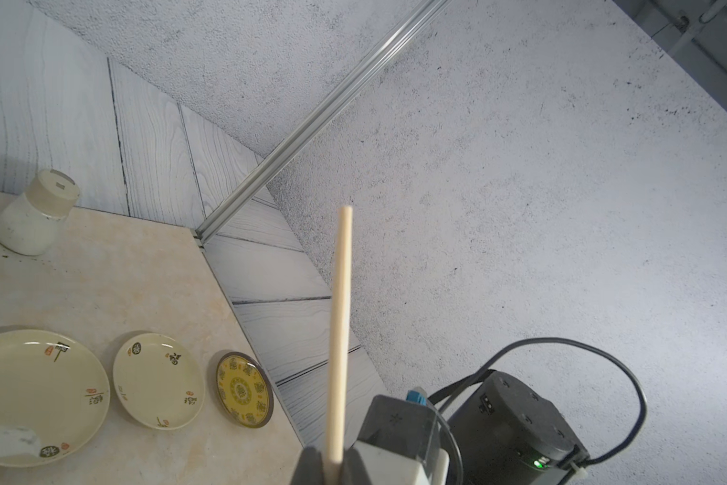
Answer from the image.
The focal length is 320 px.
How far forward is the yellow plate seen at (30, 380), measured from the fingertips along where the gripper points? Reply in plain English.
212 mm more.
Is the yellow plate seen at (30, 380) sitting left or right of the fingertips? Reply in plain English.
Hmm, left.
